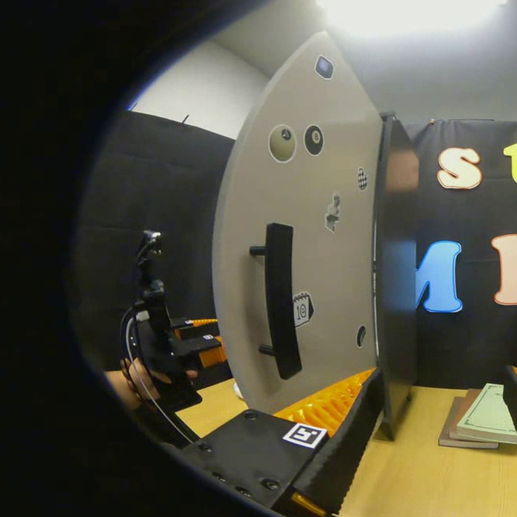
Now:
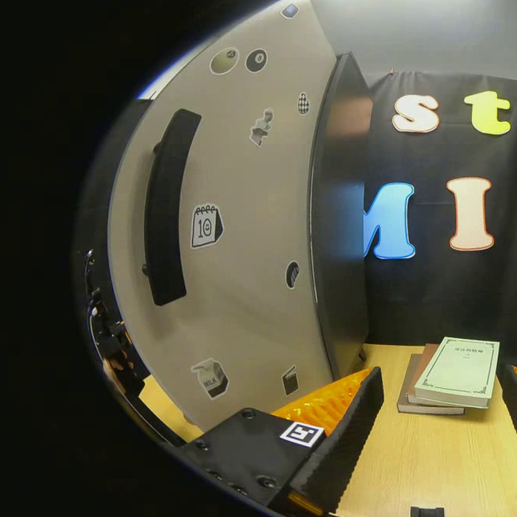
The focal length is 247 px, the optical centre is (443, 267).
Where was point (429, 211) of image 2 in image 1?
[476, 268]
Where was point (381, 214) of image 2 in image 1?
[431, 271]
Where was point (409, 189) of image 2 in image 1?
[457, 247]
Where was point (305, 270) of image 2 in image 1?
[370, 330]
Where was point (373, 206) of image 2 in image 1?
[423, 263]
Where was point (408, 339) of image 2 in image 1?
[453, 385]
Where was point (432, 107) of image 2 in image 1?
[474, 161]
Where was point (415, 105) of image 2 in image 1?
[458, 160]
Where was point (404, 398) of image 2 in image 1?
[445, 434]
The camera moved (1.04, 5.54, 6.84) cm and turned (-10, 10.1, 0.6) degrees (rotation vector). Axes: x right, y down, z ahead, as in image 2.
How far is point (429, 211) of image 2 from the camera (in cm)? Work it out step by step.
Same point in image 1: (476, 268)
Lens distortion: too large to triangulate
Depth by eye ≈ 79.7 cm
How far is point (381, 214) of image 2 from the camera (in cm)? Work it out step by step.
Same point in image 1: (431, 271)
Lens distortion: too large to triangulate
Depth by eye ≈ 77.8 cm
